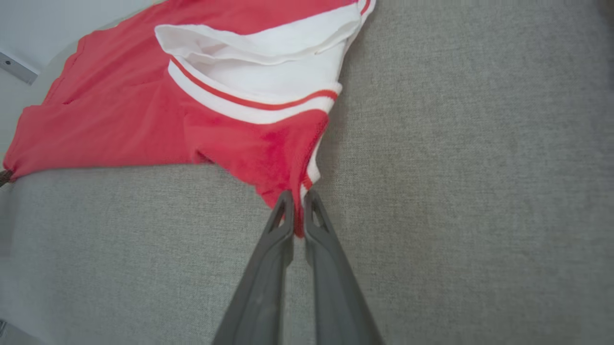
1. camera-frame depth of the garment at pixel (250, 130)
5.6in
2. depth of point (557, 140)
4.0in
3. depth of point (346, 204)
4.8in
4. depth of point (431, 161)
4.5in
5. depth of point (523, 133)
4.2in
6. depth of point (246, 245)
5.3in
